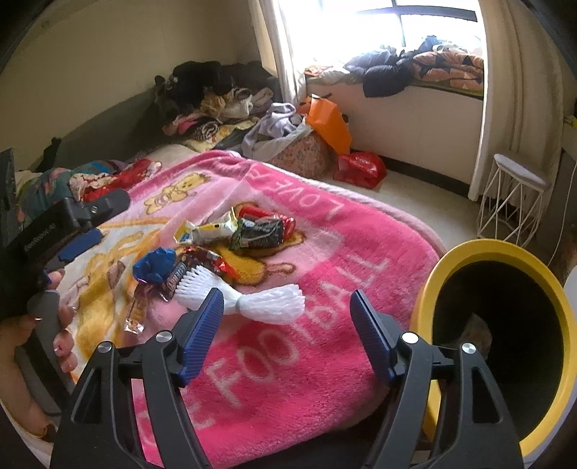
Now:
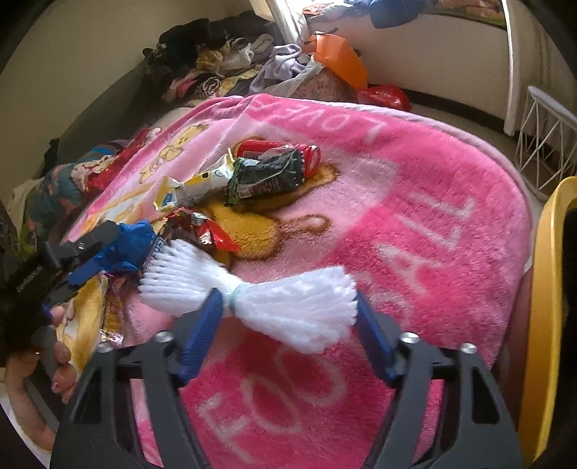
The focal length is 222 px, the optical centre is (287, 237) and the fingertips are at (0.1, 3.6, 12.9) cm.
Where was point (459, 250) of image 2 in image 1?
[370, 288]
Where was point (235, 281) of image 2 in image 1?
[238, 293]
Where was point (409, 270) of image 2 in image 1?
[338, 295]
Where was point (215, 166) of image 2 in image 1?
[223, 220]
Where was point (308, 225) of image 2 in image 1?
[283, 268]
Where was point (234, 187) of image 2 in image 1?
[238, 238]
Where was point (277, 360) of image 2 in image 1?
[261, 338]
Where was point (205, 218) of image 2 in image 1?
[218, 255]
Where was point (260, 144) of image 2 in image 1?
[256, 210]
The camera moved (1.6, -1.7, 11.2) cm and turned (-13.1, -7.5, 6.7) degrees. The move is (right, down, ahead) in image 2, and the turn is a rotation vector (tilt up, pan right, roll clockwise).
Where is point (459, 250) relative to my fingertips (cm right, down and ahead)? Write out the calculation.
In image 1: (370, 288)
Lens distortion: too large to triangulate
Estimated depth ~ 11.1 cm
Right of the camera ~ 11.1 cm
Down from the camera ~ 0.9 cm
From the fingertips = (right, down, depth) - fingertips = (11.1, 0.9, 11.1) - (0.1, 3.6, 12.9) = (11.0, -2.7, -1.8) cm
Between the fingers? no
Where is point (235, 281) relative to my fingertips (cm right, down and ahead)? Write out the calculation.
In image 1: (238, 293)
Lens distortion: small
Without the rotation = (238, 293) rotated by (13.1, 7.5, -6.7) degrees = (273, 244)
Shift in x = 273 - 235 = 38 px
Pixels from centre = 273 - 287 = -14 px
Depth = (focal length * move right - pixels from centre * move ahead) / shift = (222 * 1.6 - (-14) * 11.2) / 38 = (355.2 - (-156.8)) / 38 = 512 / 38 = 13.5 cm
Right of the camera ~ -3.3 cm
Down from the camera ~ 2.8 cm
From the fingertips = (right, down, depth) - fingertips = (-3.3, 2.8, 13.5) - (0.1, 3.6, 12.9) = (-3.4, -0.8, 0.6) cm
Between the fingers? maybe
